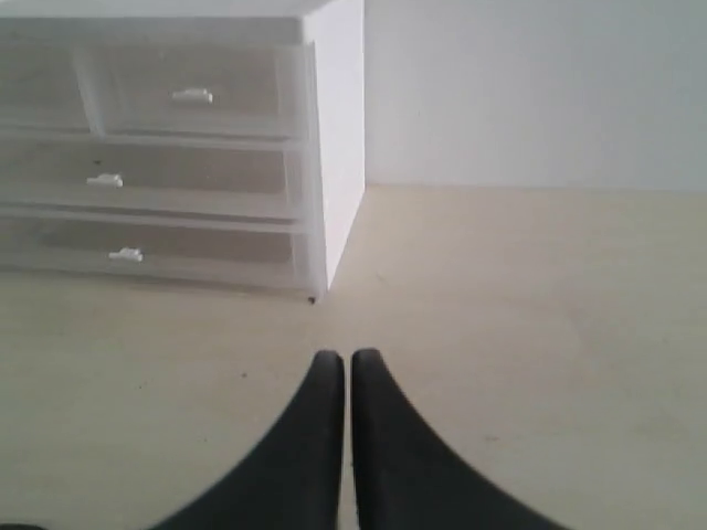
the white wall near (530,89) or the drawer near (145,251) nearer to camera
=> The drawer
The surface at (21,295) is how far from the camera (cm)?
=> 49.8cm
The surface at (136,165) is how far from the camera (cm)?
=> 45.1cm
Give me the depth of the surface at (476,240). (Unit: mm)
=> 571mm
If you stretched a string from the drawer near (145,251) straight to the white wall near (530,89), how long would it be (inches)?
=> 17.3in
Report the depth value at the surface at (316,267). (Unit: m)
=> 0.473m
